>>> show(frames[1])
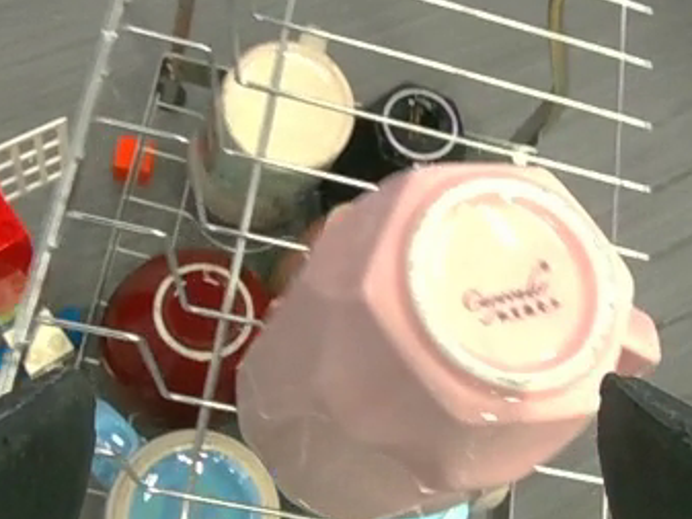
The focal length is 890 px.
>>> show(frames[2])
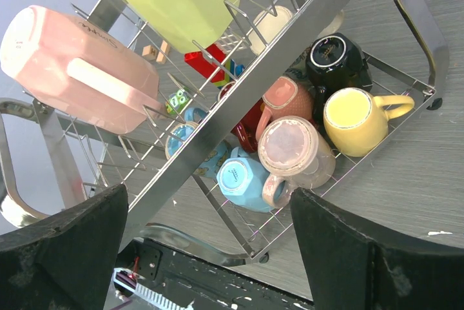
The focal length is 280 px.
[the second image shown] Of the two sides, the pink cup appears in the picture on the left.
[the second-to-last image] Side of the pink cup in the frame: right.
